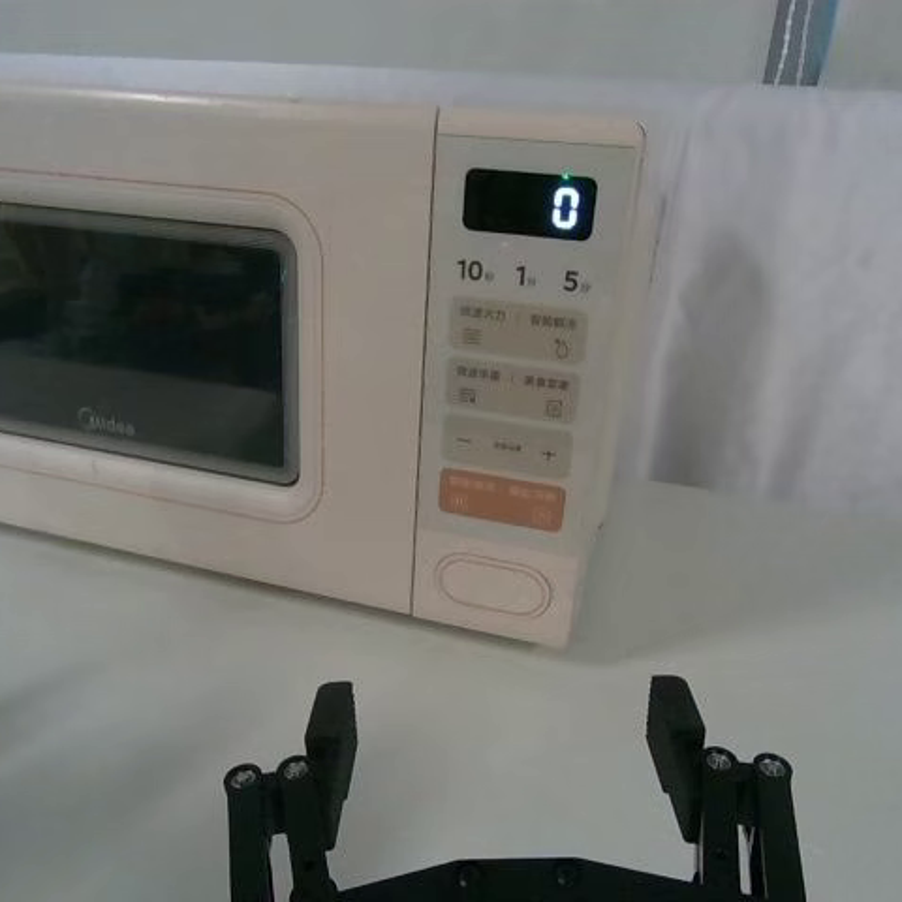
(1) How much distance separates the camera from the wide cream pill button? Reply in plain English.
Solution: Estimated at 35.8 centimetres.
